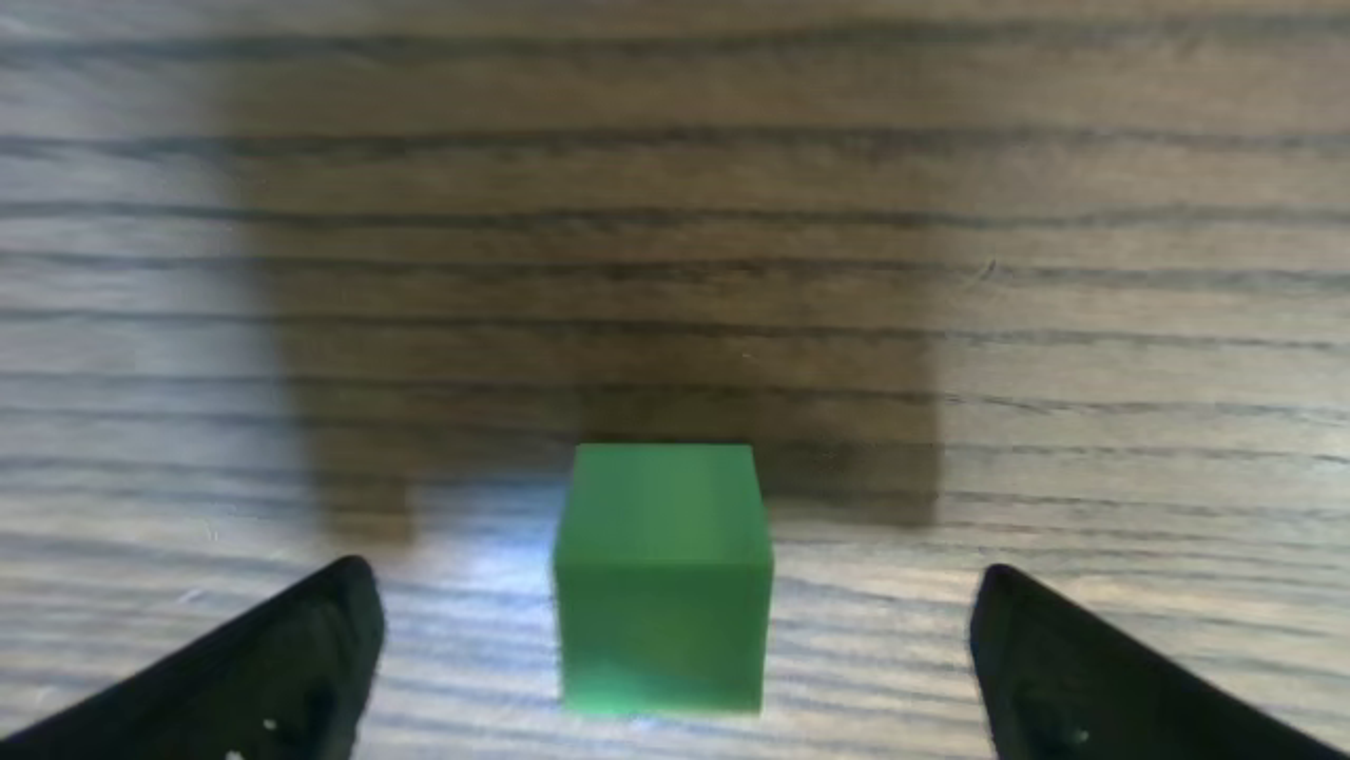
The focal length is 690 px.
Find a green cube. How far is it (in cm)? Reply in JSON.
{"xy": [659, 575], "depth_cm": 8.1}
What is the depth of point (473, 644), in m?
0.119
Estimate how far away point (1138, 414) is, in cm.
10.5
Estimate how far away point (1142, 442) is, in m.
0.107
